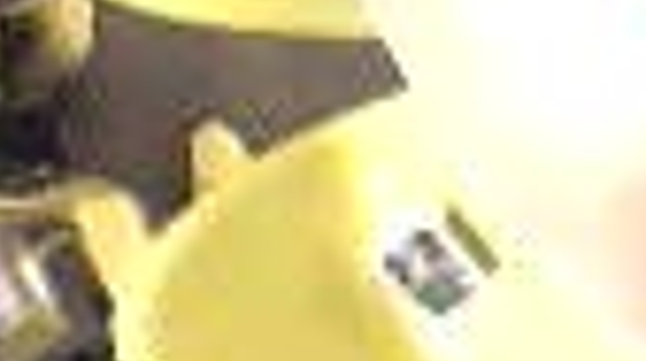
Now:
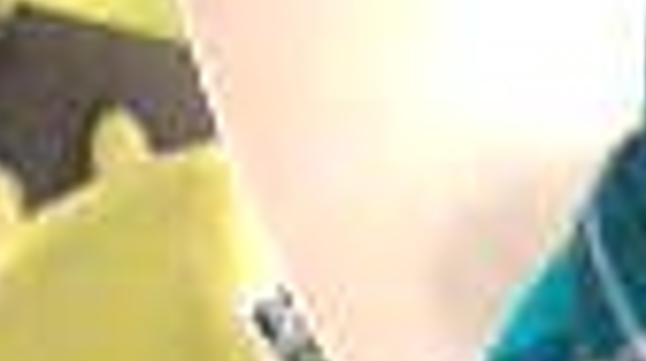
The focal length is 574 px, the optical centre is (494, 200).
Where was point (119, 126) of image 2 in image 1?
[215, 136]
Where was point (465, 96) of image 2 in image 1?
[576, 26]
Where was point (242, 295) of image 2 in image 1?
[371, 252]
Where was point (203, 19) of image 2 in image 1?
[389, 9]
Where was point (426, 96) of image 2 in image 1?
[553, 30]
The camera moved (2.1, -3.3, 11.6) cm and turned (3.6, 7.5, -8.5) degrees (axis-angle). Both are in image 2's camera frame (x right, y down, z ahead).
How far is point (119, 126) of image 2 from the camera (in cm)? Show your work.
Same point in image 1: (215, 136)
Lens distortion: too large to triangulate
Depth by eye ≈ 156.4 cm
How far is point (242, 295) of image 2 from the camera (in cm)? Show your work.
Same point in image 1: (371, 252)
Lens distortion: too large to triangulate
Depth by eye ≈ 70.3 cm
